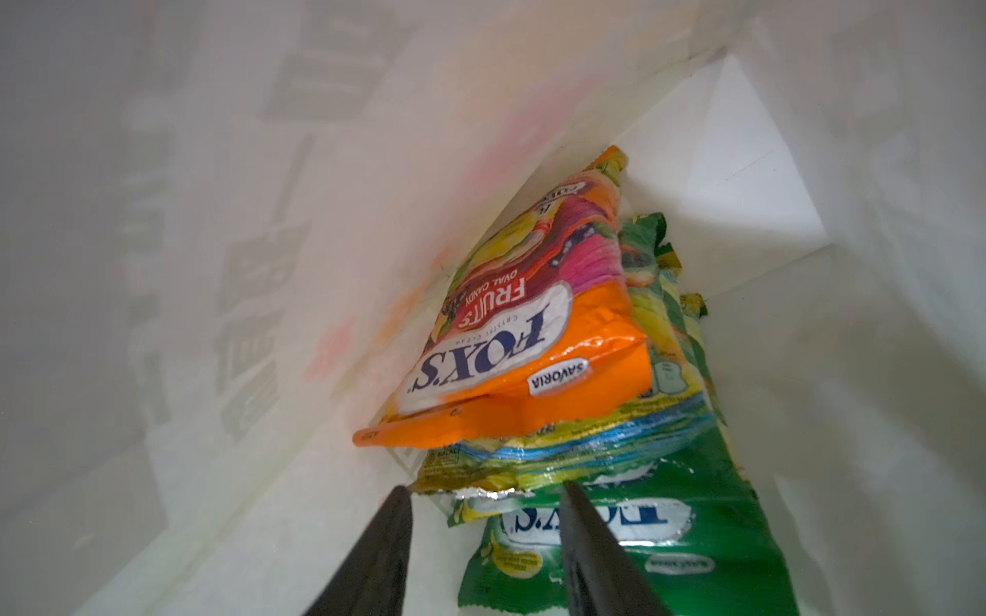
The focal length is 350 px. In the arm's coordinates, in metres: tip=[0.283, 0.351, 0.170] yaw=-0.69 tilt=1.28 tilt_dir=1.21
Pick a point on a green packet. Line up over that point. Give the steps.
Green packet: pixel (640, 539)
Where the gripper would land: (636, 531)
Gap right in the picture ≈ 0.001 m
Gap up in the picture ≈ -0.002 m
Picture right, in the arm's axes = (cos(yaw), sin(yaw)) = (cos(-0.69), sin(-0.69)) = (0.771, -0.637)
Picture up, in the arm's axes = (-sin(yaw), cos(yaw)) = (0.637, 0.771)
Move = gap right × picture right + gap up × picture up = 0.001 × (0.771, -0.637) + (-0.002) × (0.637, 0.771) = (-0.001, -0.002) m
New position = tip + move = (0.283, 0.351) + (-0.001, -0.002) = (0.282, 0.349) m
Distance to move = √((-0.001)² + (-0.002)²) = 0.002 m
Lined up before moving (within 0.02 m)? 0.002 < 0.02, so yes
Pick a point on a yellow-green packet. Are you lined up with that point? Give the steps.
Yellow-green packet: pixel (560, 453)
Where the gripper would land: (636, 531)
Gap right in the picture ≈ -0.006 m
Gap up in the picture ≈ 0.023 m
Picture right, in the arm's axes = (cos(yaw), sin(yaw)) = (cos(-0.69), sin(-0.69)) = (0.771, -0.637)
Picture up, in the arm's axes = (-sin(yaw), cos(yaw)) = (0.637, 0.771)
Move = gap right × picture right + gap up × picture up = -0.006 × (0.771, -0.637) + 0.023 × (0.637, 0.771) = (0.010, 0.022) m
New position = tip + move = (0.283, 0.351) + (0.010, 0.022) = (0.293, 0.373) m
Distance to move = √(0.010² + 0.022²) = 0.024 m
Lined up (within 0.02 m)? 0.024 ≥ 0.02, so no
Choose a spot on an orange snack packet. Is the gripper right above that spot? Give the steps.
Orange snack packet: pixel (523, 341)
Where the gripper would land: (636, 531)
Gap right in the picture ≈ 0.001 m
Gap up in the picture ≈ 0.058 m
Picture right, in the arm's axes = (cos(yaw), sin(yaw)) = (cos(-0.69), sin(-0.69)) = (0.771, -0.637)
Picture up, in the arm's axes = (-sin(yaw), cos(yaw)) = (0.637, 0.771)
Move = gap right × picture right + gap up × picture up = 0.001 × (0.771, -0.637) + 0.058 × (0.637, 0.771) = (0.038, 0.044) m
New position = tip + move = (0.283, 0.351) + (0.038, 0.044) = (0.321, 0.395) m
Distance to move = √(0.038² + 0.044²) = 0.058 m
Lined up (within 0.02 m)? 0.058 ≥ 0.02, so no
